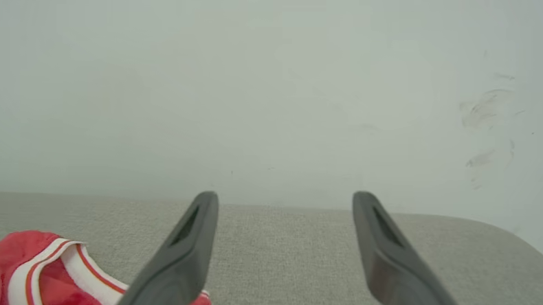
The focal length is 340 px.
Estimate the real-world distance between the spot at pixel [264, 59] and the pale wall at [284, 62].
Answer: Approx. 0.032 m
Estimate the real-world distance between the spot at pixel [467, 92] and the spot at pixel [176, 292].
Answer: Approx. 0.605 m
Estimate the real-world distance between the spot at pixel [412, 167] and the spot at pixel [82, 210].
Answer: Approx. 0.524 m
Estimate the real-world distance between the spot at pixel [251, 87] and the spot at pixel [60, 139].
Answer: Approx. 0.363 m
I need to know: is the pale wall at [284, 62] over 0.3 m from the camera? (yes/no)
Answer: Yes
Report the depth value at the spot at pixel [467, 92].
Answer: Approx. 0.552 m
How far off is the spot at pixel [412, 167] from whoever took this picture?
Answer: Approx. 0.599 m
Could you check which is nearer to the camera, the spot at pixel [60, 139] or the spot at pixel [82, 210]?
Answer: The spot at pixel [82, 210]
